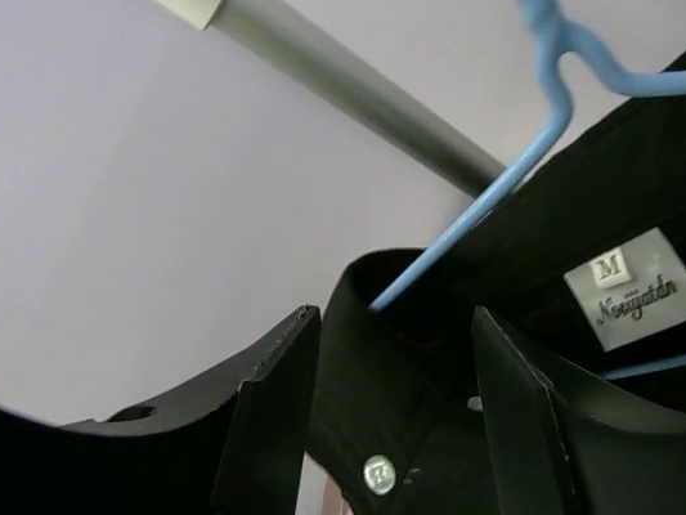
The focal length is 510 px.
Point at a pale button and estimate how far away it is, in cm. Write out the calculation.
Location: (380, 474)
Edge pixels: (379, 455), (379, 495)
Size in pixels = 495 - 455 = 40 px
True size: about 1.3 cm
Depth = focal length * true size / size in pixels = 510 * 1.3 / 40 = 16.6 cm
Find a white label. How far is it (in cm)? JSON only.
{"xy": [633, 289], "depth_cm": 13.8}
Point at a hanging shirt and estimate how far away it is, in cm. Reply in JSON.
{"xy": [407, 376], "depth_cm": 15.3}
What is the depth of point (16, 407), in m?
0.617
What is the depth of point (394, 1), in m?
0.511
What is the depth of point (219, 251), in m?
0.720
